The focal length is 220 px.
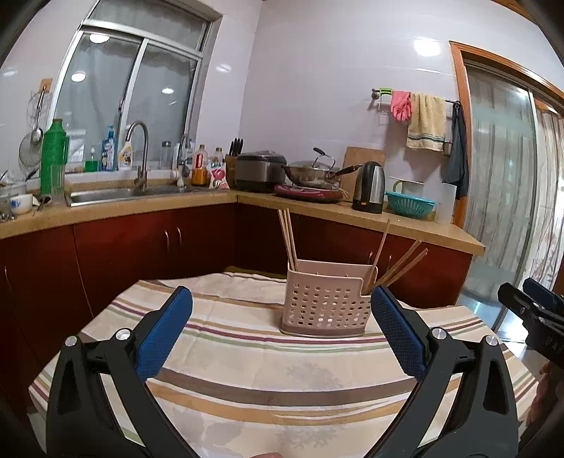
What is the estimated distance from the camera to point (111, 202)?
1.786 feet

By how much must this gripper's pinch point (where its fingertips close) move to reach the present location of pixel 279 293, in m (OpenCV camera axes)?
(-0.008, 0.146, 0.444)

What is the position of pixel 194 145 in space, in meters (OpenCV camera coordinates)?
(-0.591, -0.552, 1.311)

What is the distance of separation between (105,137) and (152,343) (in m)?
1.32

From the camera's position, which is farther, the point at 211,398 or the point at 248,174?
the point at 248,174

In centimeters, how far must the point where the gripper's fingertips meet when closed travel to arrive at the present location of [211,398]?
25.4

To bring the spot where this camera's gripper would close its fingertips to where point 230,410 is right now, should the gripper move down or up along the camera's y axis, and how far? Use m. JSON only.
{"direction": "down", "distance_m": 0.219}

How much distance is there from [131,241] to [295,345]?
62.4 cm

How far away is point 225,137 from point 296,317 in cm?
157.0

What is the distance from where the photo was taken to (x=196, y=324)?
386 millimetres

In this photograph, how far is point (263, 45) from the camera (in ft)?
4.75

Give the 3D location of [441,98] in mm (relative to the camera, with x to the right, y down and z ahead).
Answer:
(923, -745, 827)

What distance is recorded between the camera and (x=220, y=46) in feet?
4.05

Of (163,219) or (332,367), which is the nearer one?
(332,367)

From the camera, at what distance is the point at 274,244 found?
0.99m

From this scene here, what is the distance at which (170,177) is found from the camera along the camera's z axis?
121.2 cm

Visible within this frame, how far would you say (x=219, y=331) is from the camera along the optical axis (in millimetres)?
379

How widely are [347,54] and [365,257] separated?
4.568 feet

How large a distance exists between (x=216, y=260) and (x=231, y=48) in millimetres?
1708

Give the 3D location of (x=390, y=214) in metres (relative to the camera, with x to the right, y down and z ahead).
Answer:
(0.515, -0.063, 0.938)

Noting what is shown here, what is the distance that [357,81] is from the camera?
1144mm

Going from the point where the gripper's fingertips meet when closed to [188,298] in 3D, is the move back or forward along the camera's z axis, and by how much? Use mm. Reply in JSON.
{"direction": "back", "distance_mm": 27}

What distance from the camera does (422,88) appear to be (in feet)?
3.05

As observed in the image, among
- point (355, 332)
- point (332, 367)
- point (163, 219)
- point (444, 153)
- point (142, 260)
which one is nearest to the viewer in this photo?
point (332, 367)

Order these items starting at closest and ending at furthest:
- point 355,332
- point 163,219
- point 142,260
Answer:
point 355,332 < point 142,260 < point 163,219

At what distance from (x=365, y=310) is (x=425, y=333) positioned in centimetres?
35.8

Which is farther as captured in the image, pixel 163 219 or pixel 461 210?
pixel 461 210
